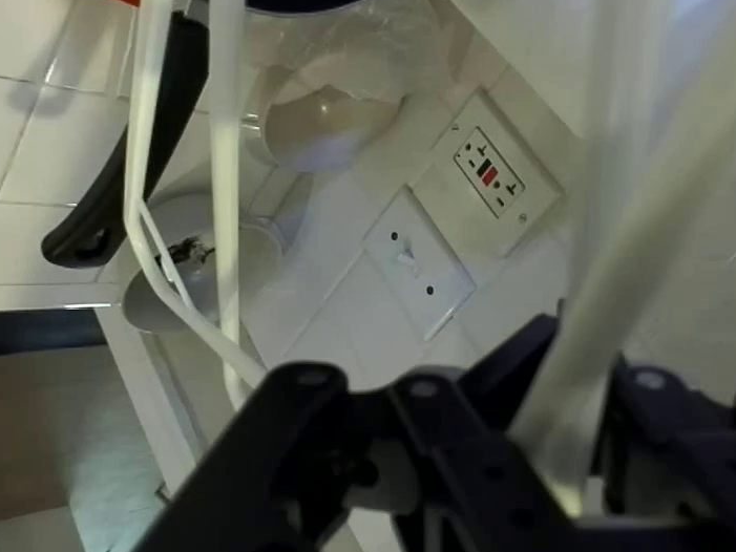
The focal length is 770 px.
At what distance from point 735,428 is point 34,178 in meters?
0.585

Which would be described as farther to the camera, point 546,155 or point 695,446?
point 546,155

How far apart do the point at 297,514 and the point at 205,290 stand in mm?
667

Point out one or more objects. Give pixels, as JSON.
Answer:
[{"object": "hanger tube", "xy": [651, 227]}]

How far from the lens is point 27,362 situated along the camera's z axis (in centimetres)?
243.7

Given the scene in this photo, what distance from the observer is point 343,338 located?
2.352 feet

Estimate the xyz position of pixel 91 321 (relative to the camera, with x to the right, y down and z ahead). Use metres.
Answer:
(-0.839, 0.138, 2.425)

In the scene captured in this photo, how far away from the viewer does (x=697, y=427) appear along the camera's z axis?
4.28 inches

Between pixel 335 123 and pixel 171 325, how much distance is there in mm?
247

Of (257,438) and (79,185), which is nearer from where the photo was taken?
(257,438)

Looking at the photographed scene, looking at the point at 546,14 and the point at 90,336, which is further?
the point at 90,336

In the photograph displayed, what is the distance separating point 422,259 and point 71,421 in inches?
99.90

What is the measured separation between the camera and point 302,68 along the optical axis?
0.556 meters

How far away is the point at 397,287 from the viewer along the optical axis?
0.665m

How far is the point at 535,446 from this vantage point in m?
0.101

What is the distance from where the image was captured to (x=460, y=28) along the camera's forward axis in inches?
22.16

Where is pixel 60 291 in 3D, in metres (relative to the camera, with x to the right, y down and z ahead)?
(-0.279, 0.013, 0.724)

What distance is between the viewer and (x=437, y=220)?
0.630 meters
